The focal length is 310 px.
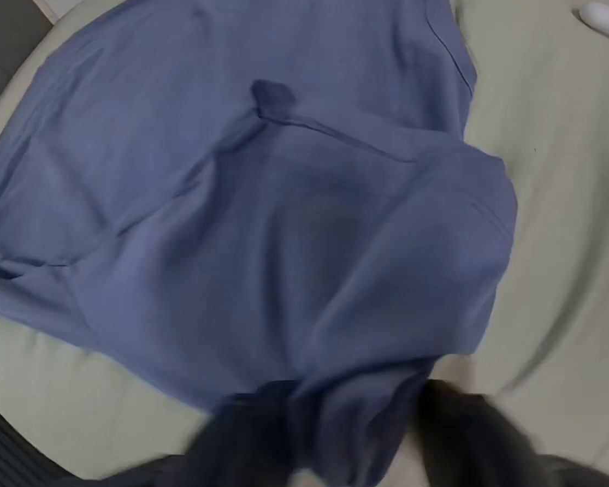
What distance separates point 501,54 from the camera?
152 mm

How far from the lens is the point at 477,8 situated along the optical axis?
17.2cm

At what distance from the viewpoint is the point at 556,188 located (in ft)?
0.412

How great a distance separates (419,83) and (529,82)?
0.073 m

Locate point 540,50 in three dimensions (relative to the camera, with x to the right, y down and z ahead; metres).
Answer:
(0.158, -0.141, 0.146)

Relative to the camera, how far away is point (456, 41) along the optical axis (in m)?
0.159

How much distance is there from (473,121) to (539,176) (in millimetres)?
49

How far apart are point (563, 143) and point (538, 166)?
26mm

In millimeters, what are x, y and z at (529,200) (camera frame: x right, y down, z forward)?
(115, -24, 130)

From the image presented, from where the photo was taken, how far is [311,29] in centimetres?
17.3

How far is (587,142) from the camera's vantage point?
4.86 inches

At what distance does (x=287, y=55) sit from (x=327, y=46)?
0.026 metres

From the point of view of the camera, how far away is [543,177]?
0.129m

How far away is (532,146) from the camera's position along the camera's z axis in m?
0.134

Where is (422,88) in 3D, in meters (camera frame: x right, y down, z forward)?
(0.066, -0.092, 0.158)

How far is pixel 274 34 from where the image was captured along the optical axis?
0.176 m
